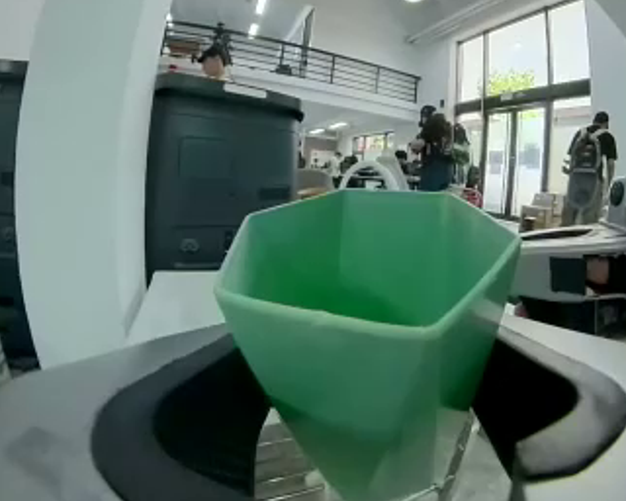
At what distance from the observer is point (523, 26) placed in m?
3.788

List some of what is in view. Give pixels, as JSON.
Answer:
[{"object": "green faceted cup", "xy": [368, 314]}]

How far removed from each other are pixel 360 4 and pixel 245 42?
8.775 feet

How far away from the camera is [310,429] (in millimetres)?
100

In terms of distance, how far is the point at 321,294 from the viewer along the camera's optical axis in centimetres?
12.0

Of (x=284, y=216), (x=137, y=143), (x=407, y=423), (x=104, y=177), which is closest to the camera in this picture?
(x=407, y=423)

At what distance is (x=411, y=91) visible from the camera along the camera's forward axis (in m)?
6.250

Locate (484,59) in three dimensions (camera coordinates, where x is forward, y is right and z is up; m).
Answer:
(4.834, 3.710, 4.062)

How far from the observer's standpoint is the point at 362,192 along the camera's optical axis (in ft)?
0.344

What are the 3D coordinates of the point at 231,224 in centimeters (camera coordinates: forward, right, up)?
(90.5, -24.8, 7.5)

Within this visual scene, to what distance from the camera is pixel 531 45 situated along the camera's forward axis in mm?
3779

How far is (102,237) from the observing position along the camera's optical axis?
0.514 meters

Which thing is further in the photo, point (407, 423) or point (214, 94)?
point (214, 94)

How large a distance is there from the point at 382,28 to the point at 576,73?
4257 mm

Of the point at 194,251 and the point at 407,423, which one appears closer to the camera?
the point at 407,423

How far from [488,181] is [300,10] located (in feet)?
17.647

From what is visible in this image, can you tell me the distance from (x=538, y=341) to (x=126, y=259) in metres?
0.689

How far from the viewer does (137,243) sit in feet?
2.275
